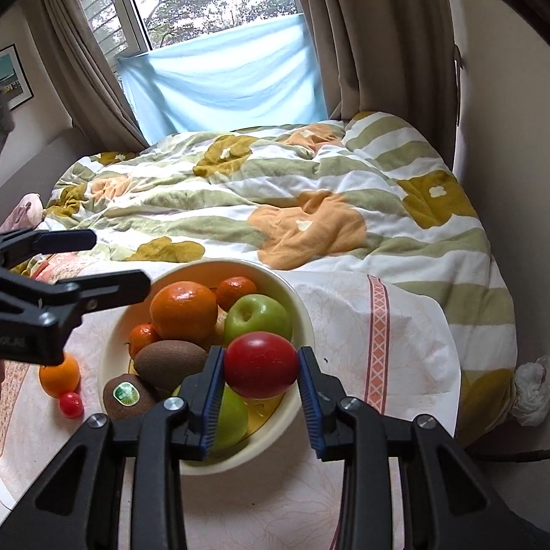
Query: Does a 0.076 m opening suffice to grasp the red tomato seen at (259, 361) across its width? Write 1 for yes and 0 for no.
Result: 1
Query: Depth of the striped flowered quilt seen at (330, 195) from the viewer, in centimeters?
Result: 60.5 cm
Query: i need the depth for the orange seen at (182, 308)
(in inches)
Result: 8.0 in
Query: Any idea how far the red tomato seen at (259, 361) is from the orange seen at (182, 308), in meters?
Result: 0.119 m
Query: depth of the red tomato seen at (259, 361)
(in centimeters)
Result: 10.3 cm
